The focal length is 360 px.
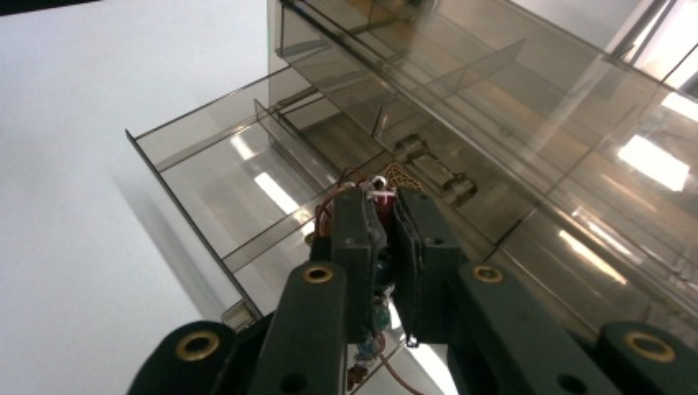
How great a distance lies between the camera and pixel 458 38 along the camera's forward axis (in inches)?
6.97

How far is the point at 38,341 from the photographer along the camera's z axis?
0.161 metres

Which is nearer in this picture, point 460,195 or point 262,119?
point 460,195

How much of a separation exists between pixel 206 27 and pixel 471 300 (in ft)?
1.152

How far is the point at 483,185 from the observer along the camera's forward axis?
13.0 cm

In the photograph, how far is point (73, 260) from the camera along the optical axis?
7.26 inches

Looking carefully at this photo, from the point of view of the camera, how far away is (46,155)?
221 mm

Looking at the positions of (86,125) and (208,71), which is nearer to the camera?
(86,125)

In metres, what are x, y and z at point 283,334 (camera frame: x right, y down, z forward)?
(-0.010, 0.022, 0.056)

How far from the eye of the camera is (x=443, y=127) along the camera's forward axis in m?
0.132

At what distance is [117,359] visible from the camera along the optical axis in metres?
0.161

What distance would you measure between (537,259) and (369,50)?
10.7 centimetres

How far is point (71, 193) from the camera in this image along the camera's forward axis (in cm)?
20.7

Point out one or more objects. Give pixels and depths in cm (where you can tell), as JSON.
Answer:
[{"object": "beaded string", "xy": [377, 326]}, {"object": "open drawer", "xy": [204, 173], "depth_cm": 22.9}]

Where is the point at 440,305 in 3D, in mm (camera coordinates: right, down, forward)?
(20, 23, 77)

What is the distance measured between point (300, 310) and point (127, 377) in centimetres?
14.5

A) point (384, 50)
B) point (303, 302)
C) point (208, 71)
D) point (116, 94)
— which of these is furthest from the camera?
point (208, 71)

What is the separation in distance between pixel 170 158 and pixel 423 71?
134mm
